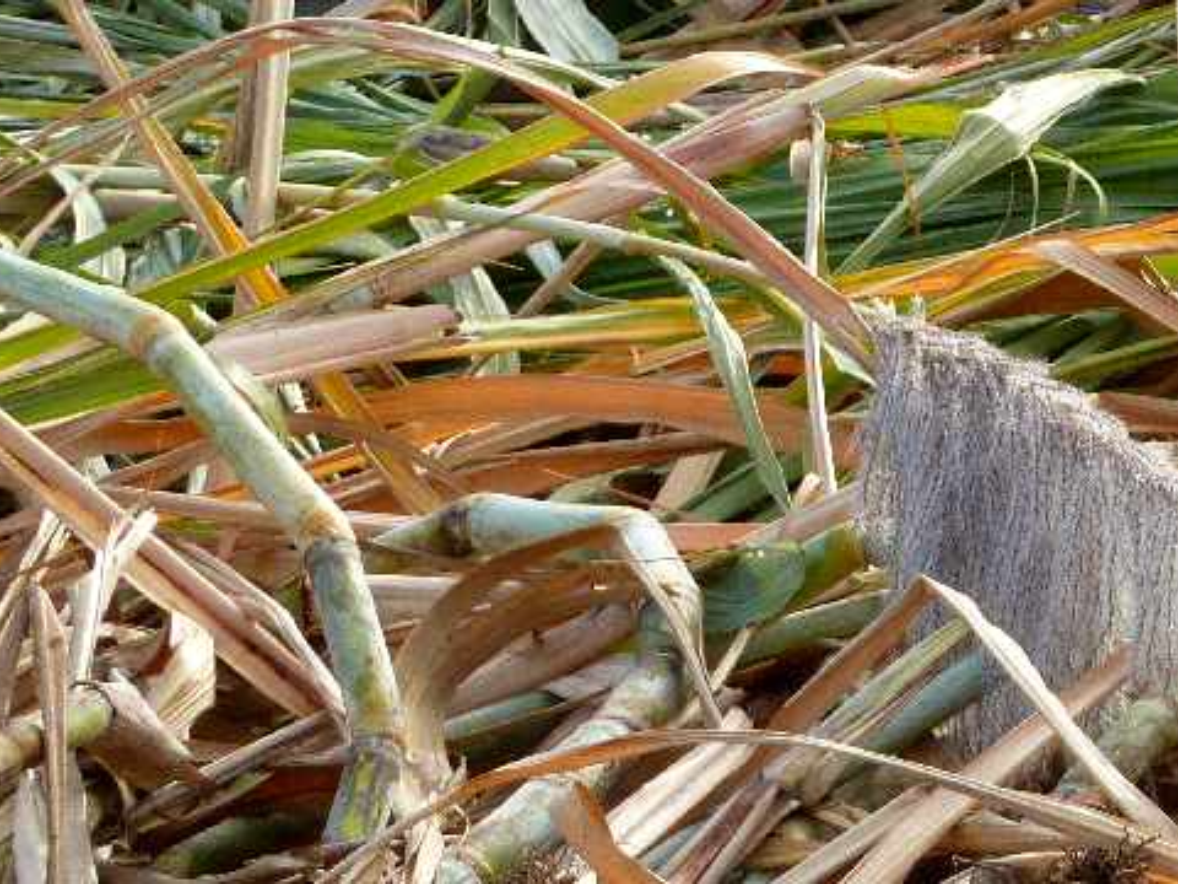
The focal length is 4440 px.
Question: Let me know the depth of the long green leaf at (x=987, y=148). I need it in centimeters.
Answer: Approx. 287.7 cm.

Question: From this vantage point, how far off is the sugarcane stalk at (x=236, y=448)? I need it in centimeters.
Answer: Approx. 185.2 cm.

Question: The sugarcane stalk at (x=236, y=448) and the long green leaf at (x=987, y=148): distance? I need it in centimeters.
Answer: Approx. 108.8 cm.

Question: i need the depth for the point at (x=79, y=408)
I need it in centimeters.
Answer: Approx. 248.2 cm.

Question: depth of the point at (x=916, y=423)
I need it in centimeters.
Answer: Approx. 183.3 cm.

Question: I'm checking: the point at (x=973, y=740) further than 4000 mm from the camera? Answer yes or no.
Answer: No.

